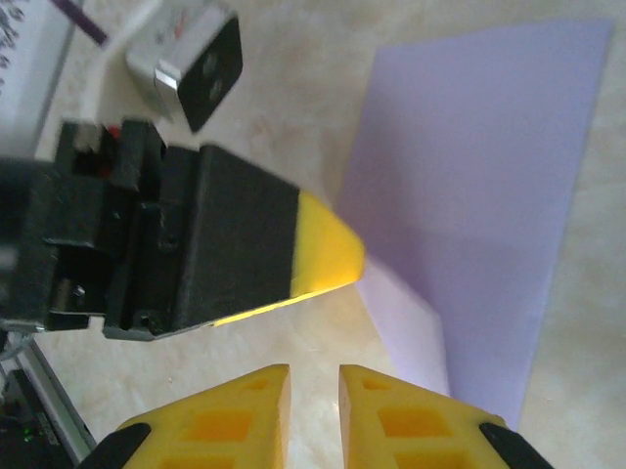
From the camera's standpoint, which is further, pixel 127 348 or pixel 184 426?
pixel 127 348

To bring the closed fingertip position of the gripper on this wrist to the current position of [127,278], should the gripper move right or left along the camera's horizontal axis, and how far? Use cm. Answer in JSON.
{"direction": "left", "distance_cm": 5.7}

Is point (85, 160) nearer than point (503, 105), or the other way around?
point (85, 160)

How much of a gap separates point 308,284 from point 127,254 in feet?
0.187

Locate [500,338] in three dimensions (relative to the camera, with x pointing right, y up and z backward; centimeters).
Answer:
(7.2, -3.8, -14.6)

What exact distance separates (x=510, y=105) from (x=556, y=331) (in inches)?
3.57

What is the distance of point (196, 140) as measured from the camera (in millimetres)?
277

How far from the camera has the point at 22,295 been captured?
95mm

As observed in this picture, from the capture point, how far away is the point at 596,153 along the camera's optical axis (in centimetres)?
13.7

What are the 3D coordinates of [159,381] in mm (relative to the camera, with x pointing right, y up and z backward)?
(-104, -97, -260)

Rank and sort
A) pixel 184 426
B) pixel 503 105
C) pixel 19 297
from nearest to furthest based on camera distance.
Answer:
pixel 184 426
pixel 19 297
pixel 503 105

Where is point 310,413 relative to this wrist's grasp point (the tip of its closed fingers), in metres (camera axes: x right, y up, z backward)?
(-0.002, -0.051, -0.096)

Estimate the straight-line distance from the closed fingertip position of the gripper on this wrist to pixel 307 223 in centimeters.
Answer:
5.4

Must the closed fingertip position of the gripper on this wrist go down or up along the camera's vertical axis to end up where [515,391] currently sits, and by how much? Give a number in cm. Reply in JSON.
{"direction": "down", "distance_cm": 2.1}

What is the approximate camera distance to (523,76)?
0.155 m

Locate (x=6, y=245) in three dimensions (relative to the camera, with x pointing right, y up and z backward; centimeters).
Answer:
(-9.3, -0.2, -11.5)

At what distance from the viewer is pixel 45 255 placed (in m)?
0.098

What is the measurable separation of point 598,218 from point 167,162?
5.85 inches

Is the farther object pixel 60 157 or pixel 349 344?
pixel 349 344

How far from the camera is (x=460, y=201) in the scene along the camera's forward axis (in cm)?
16.2

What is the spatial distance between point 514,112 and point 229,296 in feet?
0.437

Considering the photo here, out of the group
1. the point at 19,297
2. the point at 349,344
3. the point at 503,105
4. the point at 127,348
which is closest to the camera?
the point at 19,297

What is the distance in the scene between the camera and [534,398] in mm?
137

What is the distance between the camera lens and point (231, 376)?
0.223 metres

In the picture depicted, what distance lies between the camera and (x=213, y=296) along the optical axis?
115 millimetres

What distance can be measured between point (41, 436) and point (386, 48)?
0.400m

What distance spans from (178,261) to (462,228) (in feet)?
0.369
